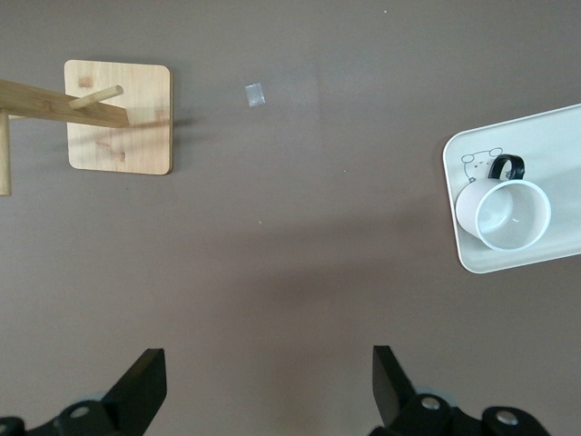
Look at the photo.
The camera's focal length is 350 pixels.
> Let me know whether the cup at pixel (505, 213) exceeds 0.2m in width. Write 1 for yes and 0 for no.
0
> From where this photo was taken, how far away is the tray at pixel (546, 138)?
It's about 50.4cm away.
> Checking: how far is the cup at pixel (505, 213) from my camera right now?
The cup at pixel (505, 213) sits about 52.6cm away.
